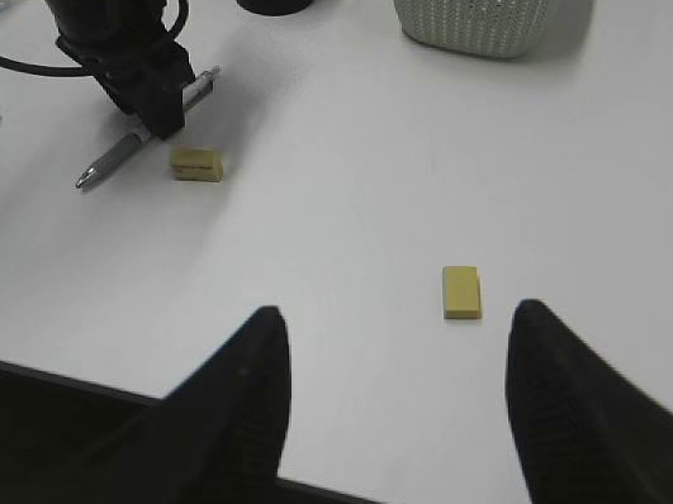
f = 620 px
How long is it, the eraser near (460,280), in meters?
0.033 meters
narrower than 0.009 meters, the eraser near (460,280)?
no
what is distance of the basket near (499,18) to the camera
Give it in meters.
0.488 meters
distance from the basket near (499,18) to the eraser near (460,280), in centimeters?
22.6 centimeters
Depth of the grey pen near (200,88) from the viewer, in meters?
0.487 meters
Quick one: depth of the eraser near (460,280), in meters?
0.381 meters
